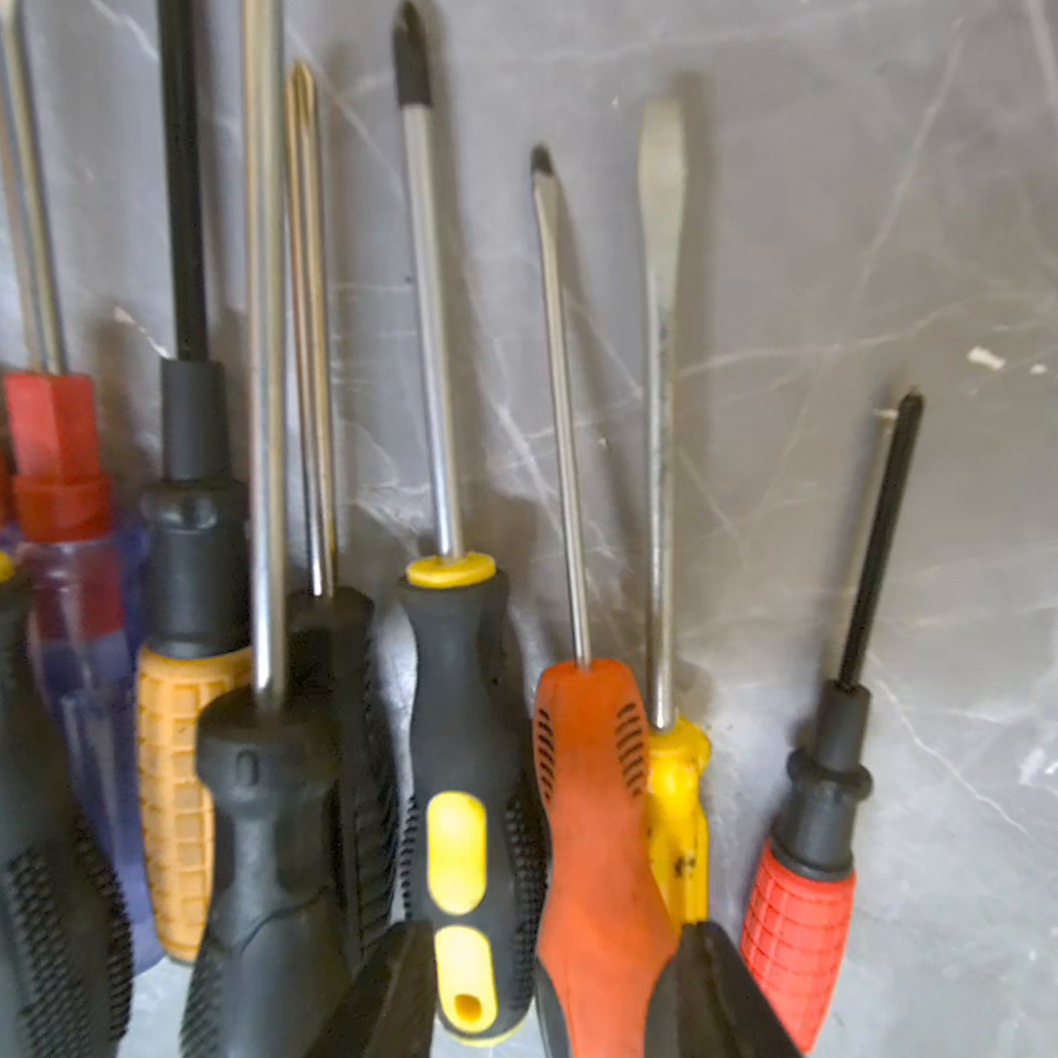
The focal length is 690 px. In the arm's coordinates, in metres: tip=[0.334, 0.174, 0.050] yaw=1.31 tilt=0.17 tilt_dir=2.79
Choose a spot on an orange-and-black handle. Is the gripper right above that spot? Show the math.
Orange-and-black handle: at (604, 905)
Spot straight below the gripper: (540, 833)
Offset right in the picture: about 0.011 m
Offset up in the picture: about -0.010 m
Picture right, in the arm's axes = (cos(yaw), sin(yaw)) = (cos(1.31), sin(1.31)) = (0.258, 0.966)
Picture up, in the arm's axes = (-sin(yaw), cos(yaw)) = (-0.966, 0.258)
Move = offset right * picture right + offset up * picture up = 0.011 * (0.258, 0.966) + (-0.010) * (-0.966, 0.258) = (0.012, 0.008) m
Target = tip + move = (0.334, 0.174) + (0.012, 0.008) = (0.346, 0.182) m
Distance to move = sqrt(0.012^2 + 0.008^2) = 0.014 m
Lined up (within 0.02 m)? 0.014 < 0.02, so yes
